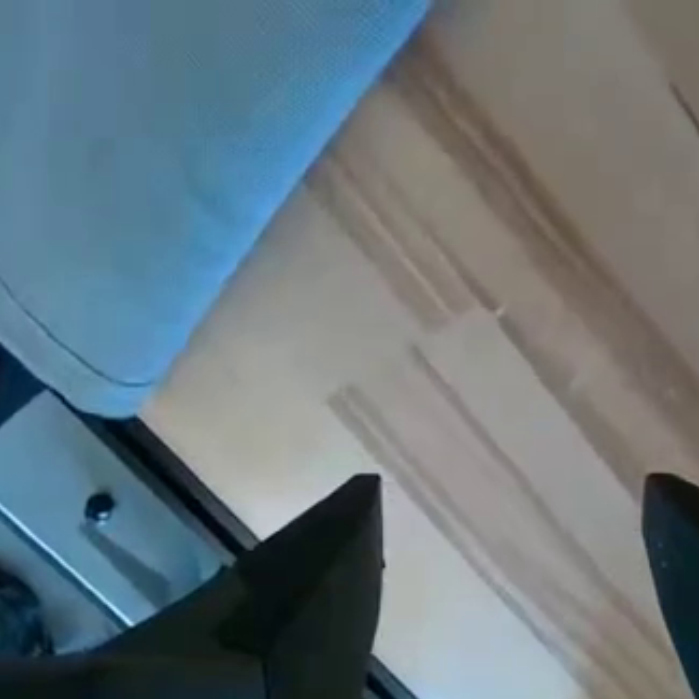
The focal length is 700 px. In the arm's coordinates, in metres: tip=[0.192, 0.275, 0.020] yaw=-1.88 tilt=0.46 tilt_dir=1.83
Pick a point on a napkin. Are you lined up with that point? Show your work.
Napkin: at (95, 149)
Where the gripper would land: (567, 420)
Offset right in the picture ≈ -0.090 m
Offset up in the picture ≈ 0.042 m
Picture right, in the arm's axes = (cos(yaw), sin(yaw)) = (cos(-1.88), sin(-1.88)) = (-0.304, -0.953)
Picture up, in the arm's axes = (-sin(yaw), cos(yaw)) = (0.953, -0.304)
Move = offset right × picture right + offset up × picture up = -0.090 × (-0.304, -0.953) + 0.042 × (0.953, -0.304) = (0.067, 0.073) m
Target = tip + move = (0.192, 0.275) + (0.067, 0.073) = (0.259, 0.348) m
Distance to move = √(0.067² + 0.073²) = 0.099 m
Lined up (within 0.02 m)? 0.099 ≥ 0.02, so no
